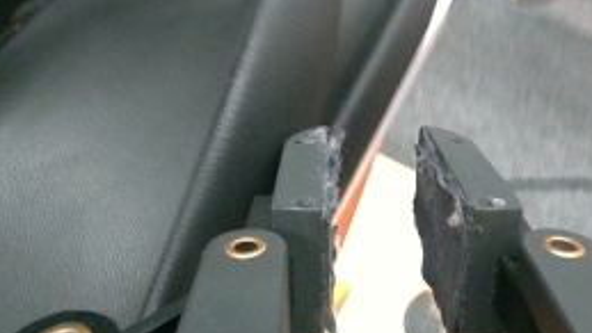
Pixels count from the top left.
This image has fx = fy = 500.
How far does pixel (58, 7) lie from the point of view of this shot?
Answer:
Around 18.8 cm.
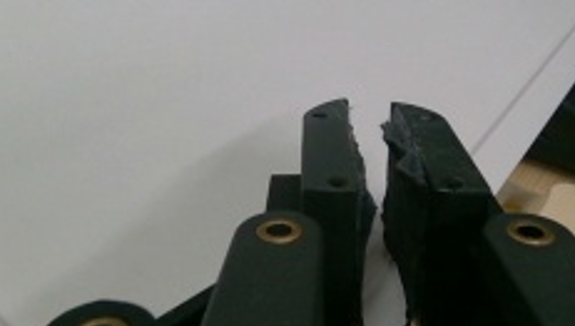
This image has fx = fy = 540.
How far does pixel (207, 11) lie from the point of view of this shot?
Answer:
Around 14.3 cm.
